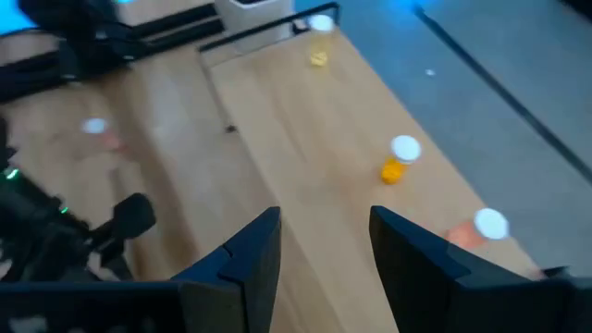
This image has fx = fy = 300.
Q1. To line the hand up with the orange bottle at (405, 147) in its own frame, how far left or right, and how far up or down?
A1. 3.3 in to the right and 1.0 in down

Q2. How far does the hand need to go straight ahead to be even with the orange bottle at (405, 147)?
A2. about 6.7 in

